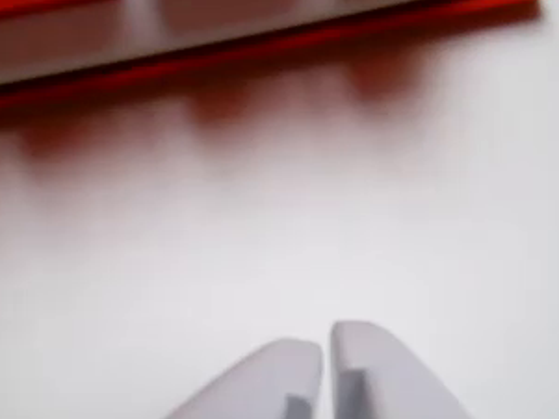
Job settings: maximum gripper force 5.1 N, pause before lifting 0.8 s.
Determine the distance from the spot at (316, 180) to the spot located at (123, 32). Use inches.
Answer: approx. 1.7 inches
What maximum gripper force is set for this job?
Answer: The maximum gripper force is set to 5.1 N.
Let me know the depth of the spot at (452, 212). Use inches.
Answer: approx. 4.8 inches
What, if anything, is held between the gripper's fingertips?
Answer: Nothing visible
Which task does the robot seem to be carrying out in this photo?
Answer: The task isn't clear, but the gripper is over a pale surface with a red-edged object at the far side.
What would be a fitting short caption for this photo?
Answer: Gripper fingertips over a pale surface near a red-edged object
Guess how far the spot located at (123, 32) is from the lens. Use inches.
Answer: approx. 4.4 inches
